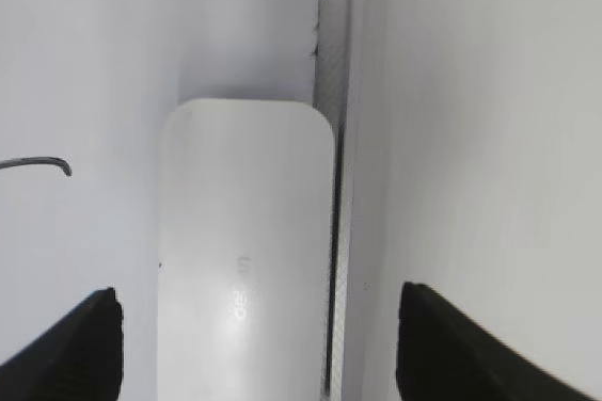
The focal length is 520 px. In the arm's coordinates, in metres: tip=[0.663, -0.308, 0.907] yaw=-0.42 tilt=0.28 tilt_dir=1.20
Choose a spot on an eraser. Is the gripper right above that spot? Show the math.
Eraser: pixel (244, 275)
Where the gripper would land: (256, 244)
Error right in the image ≈ -0.005 m
Error up in the image ≈ -0.012 m
Image right, in the arm's axes = (cos(yaw), sin(yaw)) = (cos(-0.42), sin(-0.42)) = (0.913, -0.408)
Image up, in the arm's axes = (-sin(yaw), cos(yaw)) = (0.408, 0.913)
Move = error right × image right + error up × image up = -0.005 × (0.913, -0.408) + (-0.012) × (0.408, 0.913) = (-0.009, -0.009) m
Target = tip + move = (0.663, -0.308) + (-0.009, -0.009) = (0.654, -0.317) m
Length of the move = √((-0.009)² + (-0.009)²) = 0.013 m
Lined up (within 0.02 m)? 0.013 < 0.02, so yes
